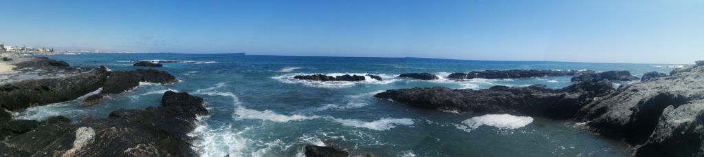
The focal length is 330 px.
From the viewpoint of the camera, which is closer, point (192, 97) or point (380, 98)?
point (192, 97)

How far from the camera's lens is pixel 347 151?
14281 mm

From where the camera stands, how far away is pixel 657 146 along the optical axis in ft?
40.5

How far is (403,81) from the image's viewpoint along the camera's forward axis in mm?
48688

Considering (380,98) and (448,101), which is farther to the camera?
(380,98)

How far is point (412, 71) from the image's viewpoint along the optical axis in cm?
7950

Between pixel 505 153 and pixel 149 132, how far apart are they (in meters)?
14.8

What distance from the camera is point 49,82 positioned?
82.2 ft

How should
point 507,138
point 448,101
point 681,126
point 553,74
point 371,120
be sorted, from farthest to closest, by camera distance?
point 553,74 > point 448,101 > point 371,120 > point 507,138 > point 681,126

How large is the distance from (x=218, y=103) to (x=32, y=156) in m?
15.1

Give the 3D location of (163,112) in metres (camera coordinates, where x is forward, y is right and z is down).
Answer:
(18.08, -10.29, 1.86)

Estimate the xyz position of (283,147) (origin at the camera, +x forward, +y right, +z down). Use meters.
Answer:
(14.73, -3.05, 3.08)

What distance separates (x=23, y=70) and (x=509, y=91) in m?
53.7

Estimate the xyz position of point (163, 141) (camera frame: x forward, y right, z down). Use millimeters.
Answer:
(12289, -7021, 2340)

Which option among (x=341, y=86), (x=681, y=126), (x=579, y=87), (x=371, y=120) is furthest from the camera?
(x=341, y=86)

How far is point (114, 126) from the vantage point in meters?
12.5

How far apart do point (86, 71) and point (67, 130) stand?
3791 centimetres

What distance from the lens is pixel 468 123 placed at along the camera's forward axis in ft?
65.8

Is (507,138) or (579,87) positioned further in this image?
(579,87)

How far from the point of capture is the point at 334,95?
31.2 metres

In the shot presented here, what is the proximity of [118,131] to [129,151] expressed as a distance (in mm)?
1845

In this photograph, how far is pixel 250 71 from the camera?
63.6m

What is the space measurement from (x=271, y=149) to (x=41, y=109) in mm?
17067
